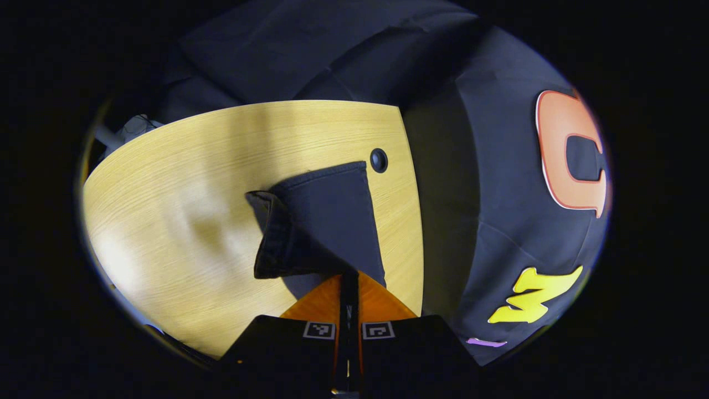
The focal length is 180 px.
Which is farther out, the spot at pixel x=472, y=206 or the spot at pixel x=453, y=265?
Measured from the camera, the farther of the spot at pixel x=472, y=206 and the spot at pixel x=453, y=265 is the spot at pixel x=453, y=265.

how far away is the spot at pixel x=430, y=289 from the camera in this shot
From the lens, the spot at pixel x=430, y=289 is about 55.0 centimetres away.

does the spot at pixel x=447, y=180 sit closer to the lens than the spot at pixel x=450, y=100 does
No.

Which is the more faraway one, the spot at pixel x=310, y=174 or the spot at pixel x=386, y=309?
Comparing the spot at pixel x=386, y=309 and the spot at pixel x=310, y=174, the more distant object is the spot at pixel x=310, y=174.

How far is the spot at pixel x=447, y=180 located from the spot at pixel x=430, y=289?
The 3D distance between the spot at pixel x=447, y=180 and the spot at pixel x=430, y=289 comes to 47.0 centimetres.

